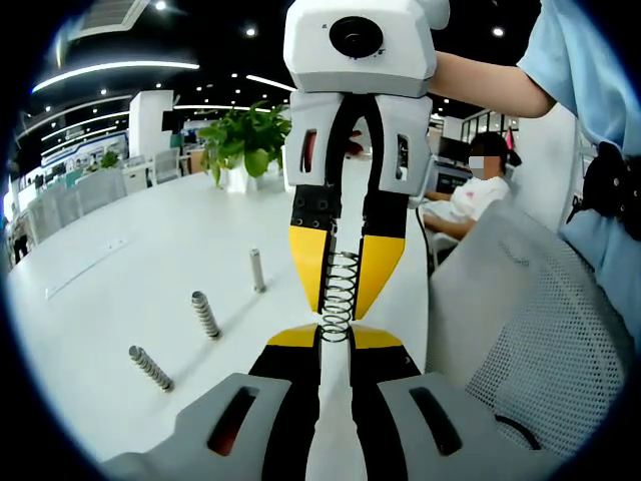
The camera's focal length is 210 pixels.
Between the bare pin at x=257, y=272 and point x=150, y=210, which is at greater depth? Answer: Point x=150, y=210
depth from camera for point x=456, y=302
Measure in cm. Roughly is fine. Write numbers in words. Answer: Twenty-two centimetres
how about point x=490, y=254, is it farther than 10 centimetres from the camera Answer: Yes
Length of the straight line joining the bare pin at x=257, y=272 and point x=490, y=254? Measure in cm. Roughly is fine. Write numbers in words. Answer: Twenty-eight centimetres
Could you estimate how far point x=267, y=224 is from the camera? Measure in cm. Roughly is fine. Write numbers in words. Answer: Forty-four centimetres
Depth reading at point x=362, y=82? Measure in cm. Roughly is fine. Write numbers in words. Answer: Nine centimetres
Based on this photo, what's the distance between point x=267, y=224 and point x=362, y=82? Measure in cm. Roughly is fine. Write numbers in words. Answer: Thirty-eight centimetres
